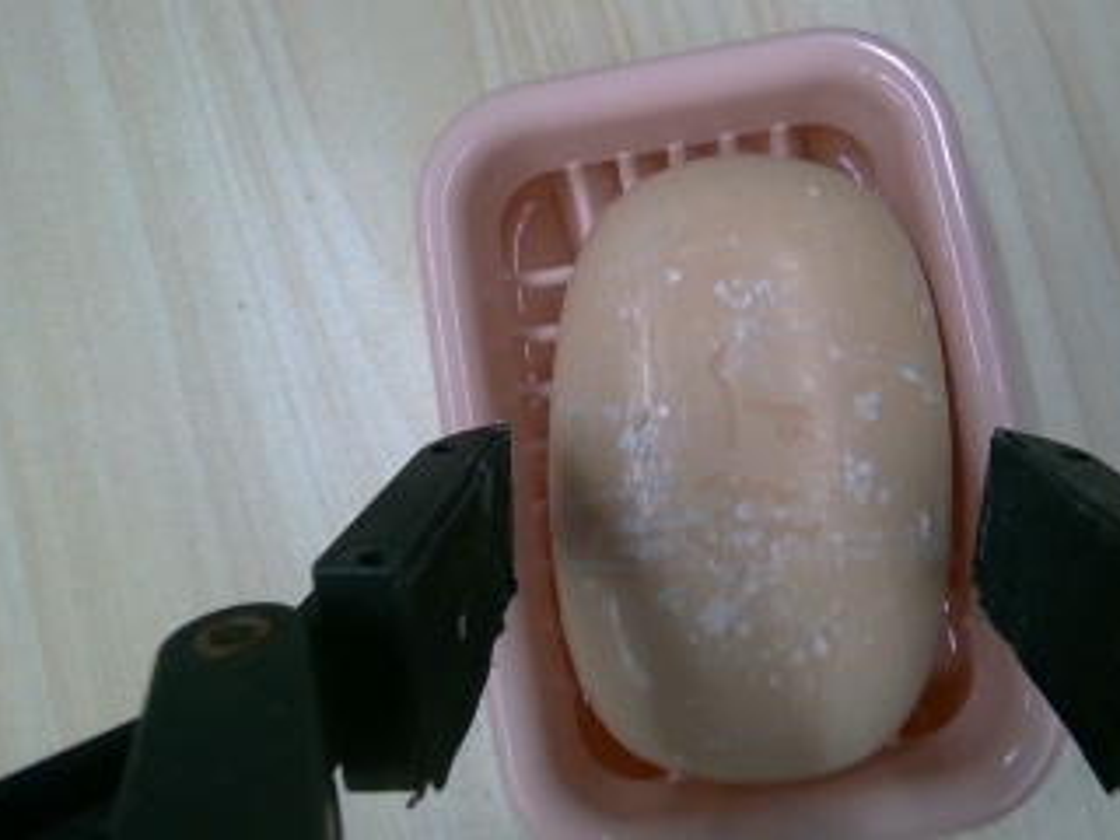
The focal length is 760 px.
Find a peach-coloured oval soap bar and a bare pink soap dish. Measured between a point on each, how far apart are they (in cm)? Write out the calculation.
Peach-coloured oval soap bar: pixel (750, 428), depth ≈ 10.3 cm
Bare pink soap dish: pixel (817, 96), depth ≈ 11.9 cm
Difference across the image ≈ 5.3 cm
Depth difference = 11.9 − 10.3 = 1.6 cm
Straight-line distance = √(difference across the image² + depth difference²) = √(5.3² + 1.6²) = 5.5 cm
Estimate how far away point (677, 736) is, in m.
0.108
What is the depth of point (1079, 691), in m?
0.073
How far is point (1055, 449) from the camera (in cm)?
8.3
